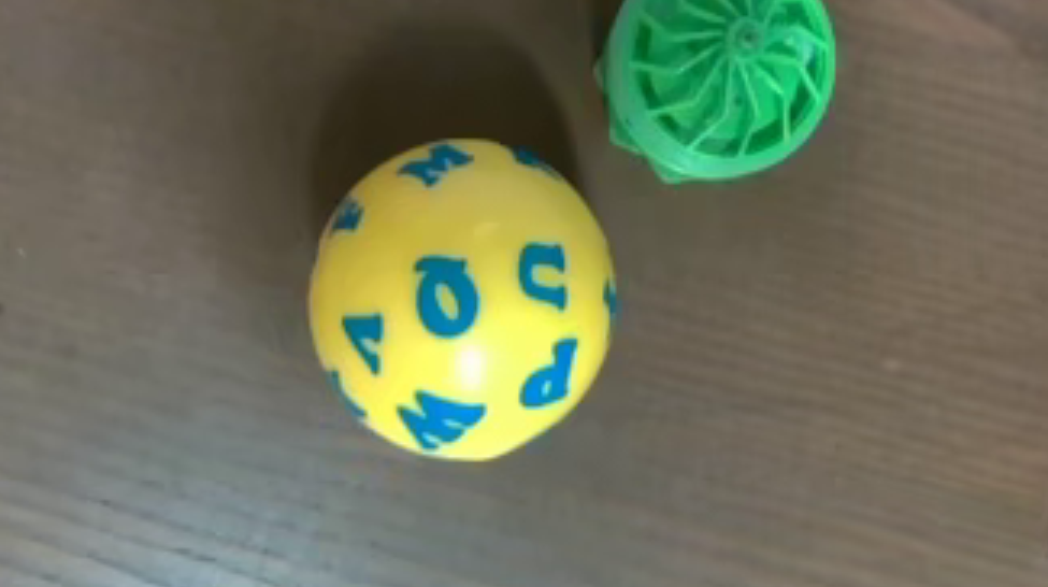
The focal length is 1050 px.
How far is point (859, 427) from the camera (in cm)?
26.6
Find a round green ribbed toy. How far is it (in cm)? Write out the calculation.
Position in the image: (720, 56)
Edge pixels: (604, 61), (833, 61)
Span in pixels = 833 - 604 = 229 px
Actual span ~ 5.1 cm
Depth = focal length * actual span / span in pixels = 1050 * 5.1 / 229 = 23.4 cm
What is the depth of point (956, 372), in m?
0.267
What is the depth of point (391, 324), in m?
0.197
